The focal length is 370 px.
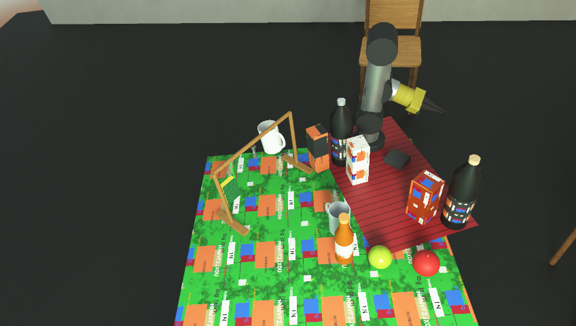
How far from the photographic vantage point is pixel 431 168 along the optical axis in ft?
4.886

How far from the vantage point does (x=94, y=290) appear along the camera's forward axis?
2.194m

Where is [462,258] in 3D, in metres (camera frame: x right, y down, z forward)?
(0.969, 0.531, 2.072)

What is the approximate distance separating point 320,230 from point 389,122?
661 millimetres

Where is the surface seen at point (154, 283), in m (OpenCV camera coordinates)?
(-0.781, 0.706, 2.180)

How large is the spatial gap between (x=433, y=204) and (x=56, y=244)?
238.8cm

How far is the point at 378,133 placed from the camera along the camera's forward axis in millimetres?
1616

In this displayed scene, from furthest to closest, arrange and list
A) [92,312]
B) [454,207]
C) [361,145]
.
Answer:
[92,312], [361,145], [454,207]

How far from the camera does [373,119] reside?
57.70 inches

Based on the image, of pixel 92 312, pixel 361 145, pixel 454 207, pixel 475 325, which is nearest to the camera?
pixel 475 325

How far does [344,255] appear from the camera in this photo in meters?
1.200

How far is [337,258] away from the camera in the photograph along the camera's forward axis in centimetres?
123.3

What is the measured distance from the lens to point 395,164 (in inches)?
58.78

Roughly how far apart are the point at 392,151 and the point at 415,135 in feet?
4.490

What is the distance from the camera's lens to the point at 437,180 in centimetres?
121.5

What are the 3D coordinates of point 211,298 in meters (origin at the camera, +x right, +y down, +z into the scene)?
(-0.249, 0.442, 1.214)

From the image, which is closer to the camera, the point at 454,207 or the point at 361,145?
the point at 454,207

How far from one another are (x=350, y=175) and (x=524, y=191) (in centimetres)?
151.1

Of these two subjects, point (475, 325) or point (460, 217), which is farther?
point (460, 217)

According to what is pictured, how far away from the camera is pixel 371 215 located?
1367mm

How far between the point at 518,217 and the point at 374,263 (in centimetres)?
149.9

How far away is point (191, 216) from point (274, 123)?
1393mm
